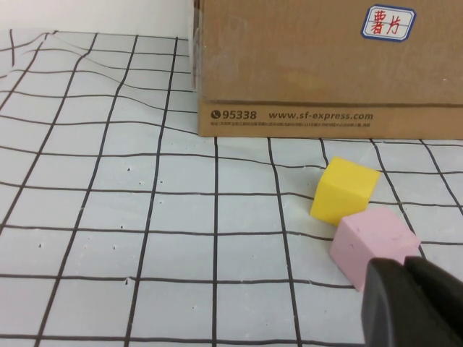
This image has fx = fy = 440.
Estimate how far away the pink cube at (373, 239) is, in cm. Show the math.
Physical size ≈ 4.9 cm
Edge pixels: (337, 264), (401, 221)
Size in the image = sqrt((401 - 337)^2 + (264 - 221)^2) = 77 px
Distance = focal length * physical size / size in the image = 440 * 4.9 / 77 = 28.0 cm
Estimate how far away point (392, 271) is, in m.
0.10
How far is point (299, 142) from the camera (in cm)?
39.5
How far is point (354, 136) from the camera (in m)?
0.40
